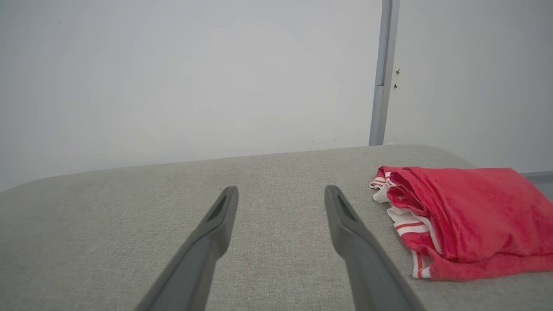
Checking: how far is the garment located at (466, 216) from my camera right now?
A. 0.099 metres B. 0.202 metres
B
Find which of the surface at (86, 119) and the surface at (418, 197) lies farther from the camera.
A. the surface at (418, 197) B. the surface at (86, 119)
B
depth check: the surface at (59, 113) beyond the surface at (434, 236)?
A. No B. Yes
B
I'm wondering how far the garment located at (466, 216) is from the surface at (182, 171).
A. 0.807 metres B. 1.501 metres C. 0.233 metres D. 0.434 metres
D
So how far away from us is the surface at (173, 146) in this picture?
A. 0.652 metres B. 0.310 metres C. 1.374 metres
A
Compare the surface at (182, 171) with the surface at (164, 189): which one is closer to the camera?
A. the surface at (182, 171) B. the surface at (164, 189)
B
